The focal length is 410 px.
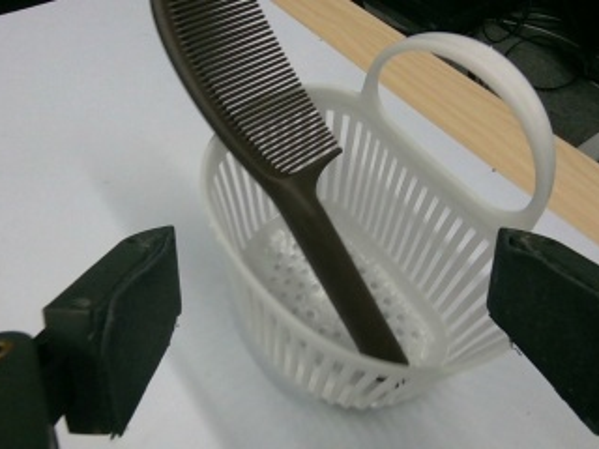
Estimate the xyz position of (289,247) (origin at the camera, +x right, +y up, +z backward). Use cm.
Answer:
(-0.6, -1.4, -23.7)

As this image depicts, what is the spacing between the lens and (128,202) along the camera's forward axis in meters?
0.267

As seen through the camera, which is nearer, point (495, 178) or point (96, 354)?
point (96, 354)

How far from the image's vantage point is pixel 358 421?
19.6cm

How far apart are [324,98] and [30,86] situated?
27.5 centimetres

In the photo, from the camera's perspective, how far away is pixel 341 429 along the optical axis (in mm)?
194

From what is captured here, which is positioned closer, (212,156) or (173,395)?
(212,156)

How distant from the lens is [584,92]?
1379mm

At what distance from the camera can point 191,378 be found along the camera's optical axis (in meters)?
0.205

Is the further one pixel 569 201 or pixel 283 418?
pixel 569 201

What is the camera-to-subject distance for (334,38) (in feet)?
1.306

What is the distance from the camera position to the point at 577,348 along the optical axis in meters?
0.069

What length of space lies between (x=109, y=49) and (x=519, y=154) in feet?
1.172

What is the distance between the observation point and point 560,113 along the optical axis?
1325mm

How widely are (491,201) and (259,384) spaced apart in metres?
0.192

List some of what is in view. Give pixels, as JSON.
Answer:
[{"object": "dark brown comb", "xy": [279, 159]}]

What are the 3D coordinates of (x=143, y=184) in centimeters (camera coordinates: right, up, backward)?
(-10.6, 2.7, -27.6)
